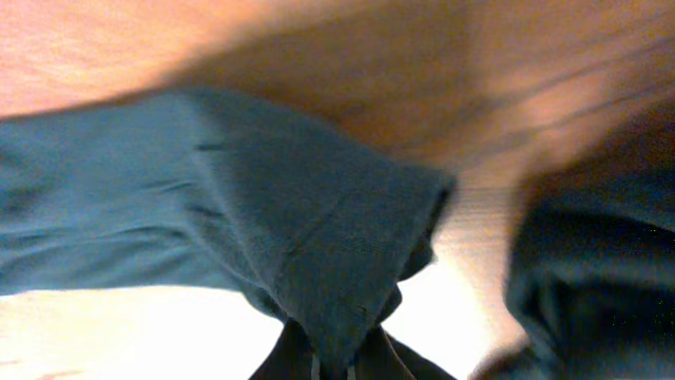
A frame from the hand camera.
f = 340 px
i need the depth for the spot at (648, 330)
A. 0.996 metres
B. 0.256 metres
C. 0.505 metres
D. 0.130 metres
Answer: D
I want to know how far the spot at (481, 179) is from the camera.
A. 0.292 metres
B. 0.450 metres
C. 0.190 metres
D. 0.124 metres
Answer: C
Which object, the spot at (58, 105) or the spot at (641, 147), has more distance to the camera?
A. the spot at (641, 147)
B. the spot at (58, 105)
Answer: B
Give me the range from the camera to the spot at (280, 214).
A. 0.090 metres
B. 0.185 metres
Answer: B
what is distance of the spot at (385, 184) to the camera
A. 0.063 metres
B. 0.109 metres
C. 0.189 metres
D. 0.036 metres
Answer: C
Estimate the camera's range to the spot at (225, 106).
A. 0.050 metres
B. 0.104 metres
C. 0.214 metres
D. 0.024 metres
Answer: C
